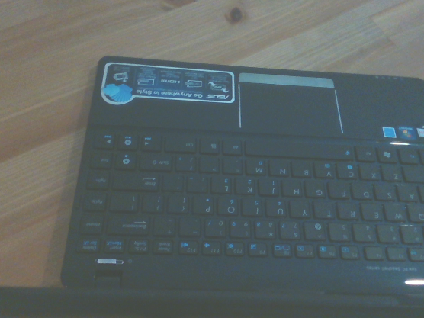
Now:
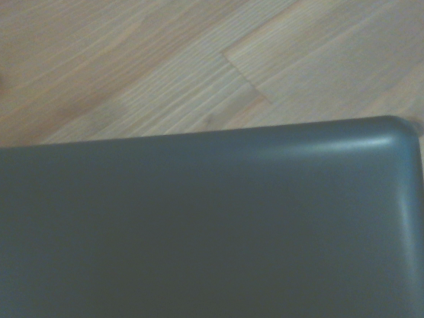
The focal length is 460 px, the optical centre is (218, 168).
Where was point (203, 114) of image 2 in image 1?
[357, 47]
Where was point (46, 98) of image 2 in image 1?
[269, 26]
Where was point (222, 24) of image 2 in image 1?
[369, 1]
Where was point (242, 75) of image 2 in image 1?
[381, 30]
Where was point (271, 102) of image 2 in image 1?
[398, 47]
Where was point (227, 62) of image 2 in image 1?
[372, 22]
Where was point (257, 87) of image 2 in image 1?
[390, 37]
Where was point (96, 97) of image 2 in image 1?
[296, 29]
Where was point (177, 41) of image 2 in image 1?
[342, 7]
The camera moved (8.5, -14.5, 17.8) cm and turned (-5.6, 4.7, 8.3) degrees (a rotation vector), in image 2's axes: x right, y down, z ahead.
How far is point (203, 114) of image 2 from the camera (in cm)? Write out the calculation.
In image 1: (357, 47)
Lens distortion: small
Corrected for the turn = (357, 47) rotated by (5.6, -4.7, -8.3) degrees = (298, -16)
Shift in y = -16 - 114 = -130 px
Pixels from centre = -16 - 168 = -184 px
Depth = (focal length × move down - pixels from centre × move ahead) / shift = (460 × (-14.5) - (-184) × 17.8) / (-130) = (-6670 - (-3275.2)) / (-130) = -3394.8 / (-130) = 26.1 cm
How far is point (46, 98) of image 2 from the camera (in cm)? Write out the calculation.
In image 1: (269, 26)
Lens distortion: small
Corrected for the turn = (269, 26) rotated by (5.6, -4.7, -8.3) degrees = (207, -28)
Shift in x = 207 - 46 = 161 px
Pixels from centre = 207 - 218 = -11 px
Depth = (focal length × move right - pixels from centre × move ahead) / shift = (460 × 8.5 - (-11) × 17.8) / 161 = (3910 - (-195.8)) / 161 = 4105.8 / 161 = 25.5 cm
